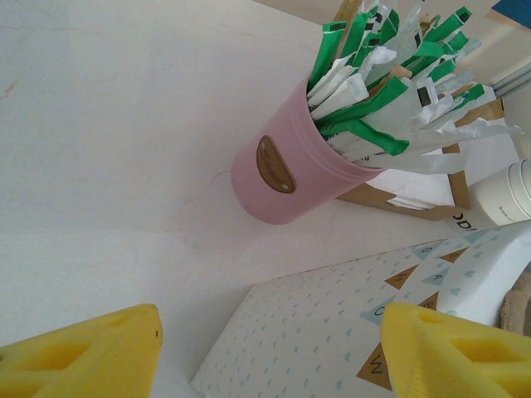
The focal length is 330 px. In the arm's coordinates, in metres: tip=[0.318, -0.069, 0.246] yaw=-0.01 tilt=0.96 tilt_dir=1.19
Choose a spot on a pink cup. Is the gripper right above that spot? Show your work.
Pink cup: at (277, 178)
Spot straight below the gripper: (150, 335)
Error right in the picture: about 0.081 m
Error up in the picture: about 0.131 m
Picture right, in the arm's axes = (cos(yaw), sin(yaw)) = (cos(-0.01), sin(-0.01)) = (1.000, -0.010)
Picture up, in the arm's axes = (-sin(yaw), cos(yaw)) = (0.010, 1.000)
Move = error right * picture right + error up * picture up = 0.081 * (1.000, -0.010) + 0.131 * (0.010, 1.000) = (0.082, 0.130) m
Goal = tip + move = (0.318, -0.069) + (0.082, 0.130) = (0.400, 0.061) m
Length of the move = sqrt(0.082^2 + 0.130^2) = 0.154 m
Lined up (within 0.02 m)? 0.154 >= 0.02, so no
